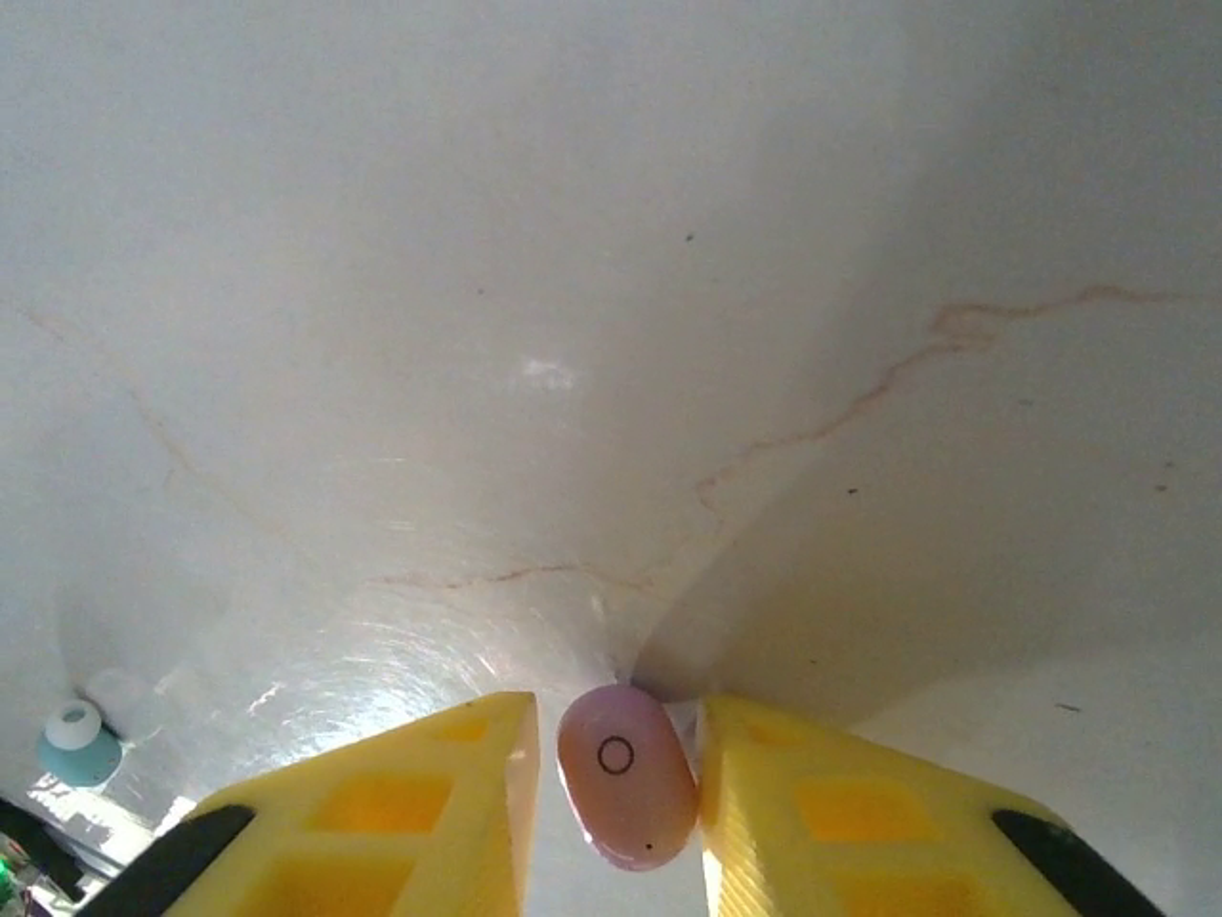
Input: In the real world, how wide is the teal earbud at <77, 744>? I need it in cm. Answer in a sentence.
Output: The width across the teal earbud at <77, 744> works out to 2.3 centimeters.
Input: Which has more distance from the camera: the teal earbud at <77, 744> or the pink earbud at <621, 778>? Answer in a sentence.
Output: Comparing the pink earbud at <621, 778> with the teal earbud at <77, 744>, the object at greater depth is the teal earbud.
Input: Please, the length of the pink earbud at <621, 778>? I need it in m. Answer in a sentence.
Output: The longest visible dimension of the pink earbud at <621, 778> is 0.022 meters.
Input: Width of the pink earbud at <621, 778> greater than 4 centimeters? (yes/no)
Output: No
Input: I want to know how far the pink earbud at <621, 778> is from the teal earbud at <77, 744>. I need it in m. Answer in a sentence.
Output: The pink earbud at <621, 778> and the teal earbud at <77, 744> are 0.180 meters apart.
